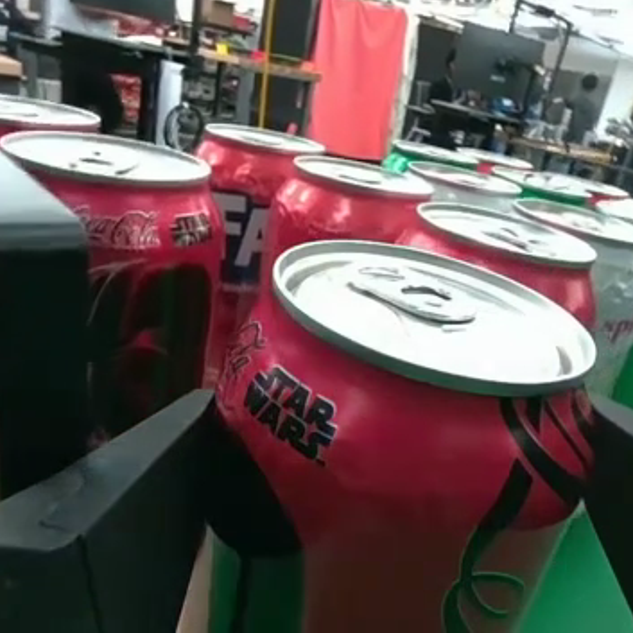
> If I wanted my jaws lined up with the cola can near (467, 187), how far would I slide sideways, in inches?
right by 1.7 inches
> Looking at the image, is the red Coca-Cola can near (248, 155) situated on the gripper's left or right?
left
> how far till the fingertips are even with the red Coca-Cola can near (248, 155)
I need it in inches.
5.9 inches
> What distance along the pointing axis separates the jaws from the cola can near (467, 187), in inches?
6.1 inches
